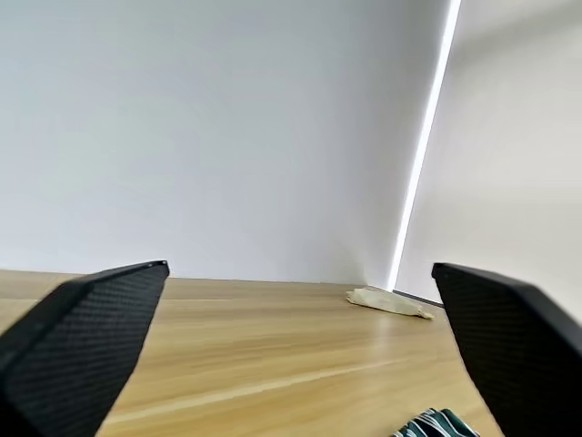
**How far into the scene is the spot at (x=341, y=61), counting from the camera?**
Approximately 0.76 meters.

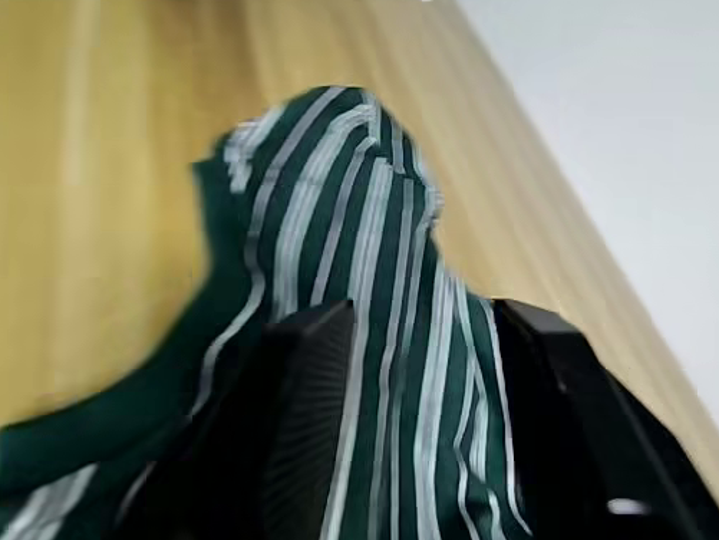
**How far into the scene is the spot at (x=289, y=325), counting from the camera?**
Approximately 0.08 meters.

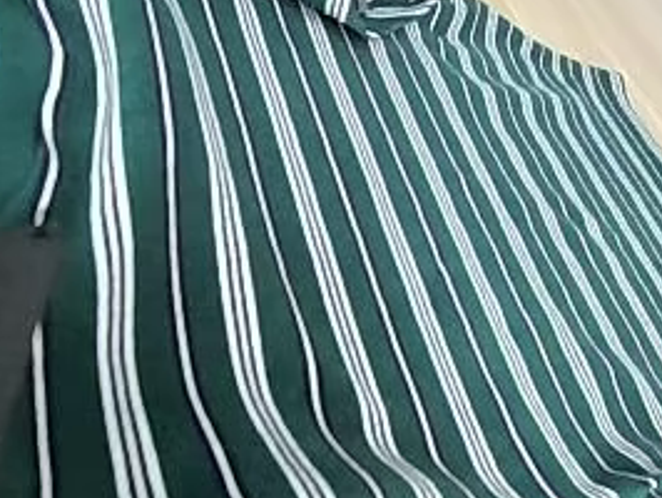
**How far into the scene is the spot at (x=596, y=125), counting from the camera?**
Approximately 0.44 meters.

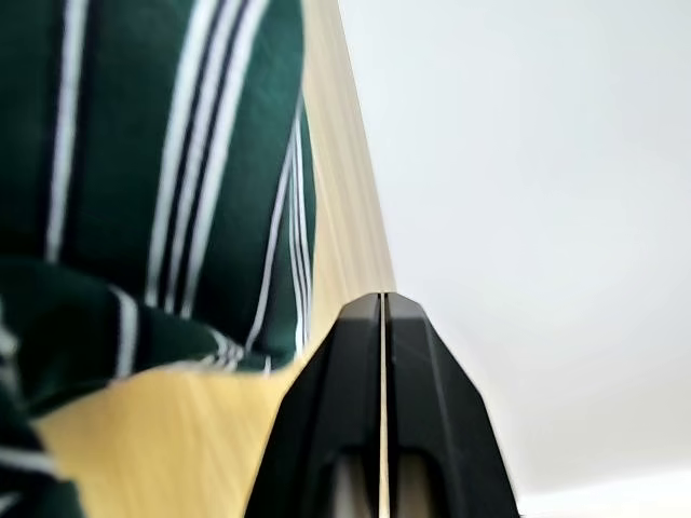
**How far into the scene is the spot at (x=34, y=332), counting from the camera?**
Approximately 0.07 meters.

